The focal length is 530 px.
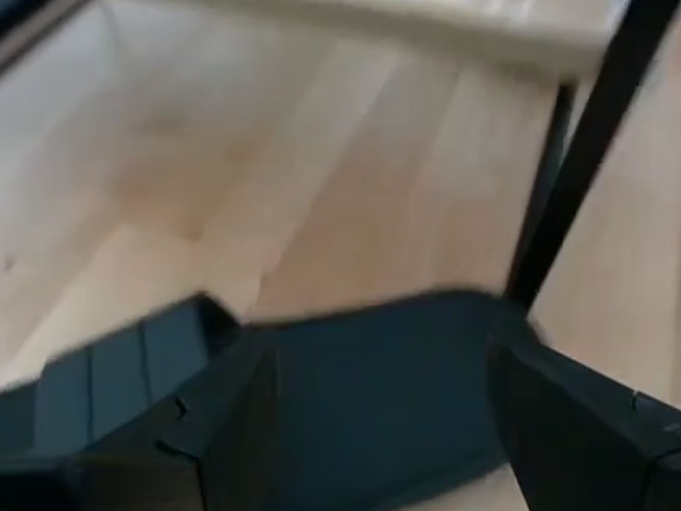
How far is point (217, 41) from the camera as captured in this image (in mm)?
388

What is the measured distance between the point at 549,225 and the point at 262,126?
0.696ft

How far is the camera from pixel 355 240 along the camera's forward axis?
0.908 feet

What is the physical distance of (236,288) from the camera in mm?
262

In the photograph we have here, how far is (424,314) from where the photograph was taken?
0.772 feet

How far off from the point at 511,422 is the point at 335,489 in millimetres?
119

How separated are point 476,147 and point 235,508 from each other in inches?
10.87

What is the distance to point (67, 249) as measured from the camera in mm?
280

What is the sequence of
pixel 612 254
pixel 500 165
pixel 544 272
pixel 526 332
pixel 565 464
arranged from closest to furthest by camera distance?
1. pixel 565 464
2. pixel 544 272
3. pixel 526 332
4. pixel 612 254
5. pixel 500 165

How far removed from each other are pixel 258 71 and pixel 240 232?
142 mm

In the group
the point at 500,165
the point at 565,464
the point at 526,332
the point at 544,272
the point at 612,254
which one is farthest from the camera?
the point at 500,165

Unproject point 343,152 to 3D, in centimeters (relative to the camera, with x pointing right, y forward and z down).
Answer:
(0.2, 31.5, -6.2)

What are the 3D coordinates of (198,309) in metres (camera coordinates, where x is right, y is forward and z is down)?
(-0.051, 0.186, 0.019)

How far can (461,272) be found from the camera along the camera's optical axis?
26.3 cm

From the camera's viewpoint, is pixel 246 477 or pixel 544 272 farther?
pixel 544 272

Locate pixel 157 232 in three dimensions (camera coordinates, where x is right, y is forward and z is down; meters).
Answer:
(-0.100, 0.284, -0.013)

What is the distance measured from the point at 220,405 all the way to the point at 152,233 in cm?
23.4

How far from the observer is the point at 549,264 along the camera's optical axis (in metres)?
0.190

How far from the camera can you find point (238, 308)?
0.839ft

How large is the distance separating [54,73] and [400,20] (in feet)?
1.043

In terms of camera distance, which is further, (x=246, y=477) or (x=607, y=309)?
(x=607, y=309)

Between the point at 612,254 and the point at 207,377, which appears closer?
the point at 207,377

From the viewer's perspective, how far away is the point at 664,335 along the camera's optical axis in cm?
23.9
